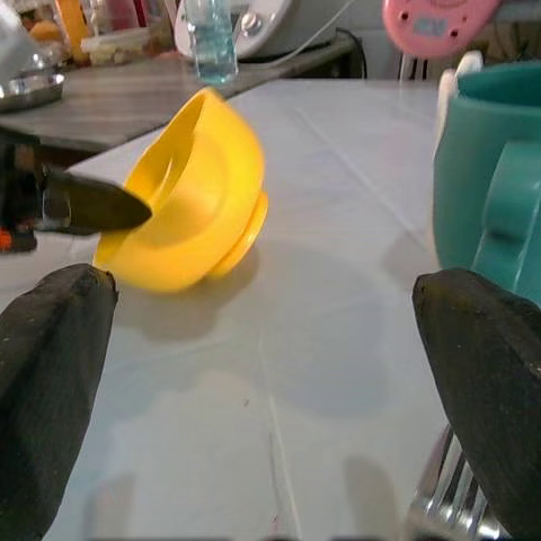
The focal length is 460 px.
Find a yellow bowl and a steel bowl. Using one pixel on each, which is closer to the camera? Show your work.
Yellow bowl: pixel (198, 177), depth ~ 20.5 cm
Steel bowl: pixel (26, 92), depth ~ 75.4 cm
Compare the depths: 20.5 < 75.4
Closer: yellow bowl
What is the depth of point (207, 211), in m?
0.21
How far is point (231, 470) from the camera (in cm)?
16.0
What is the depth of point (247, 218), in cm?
21.9
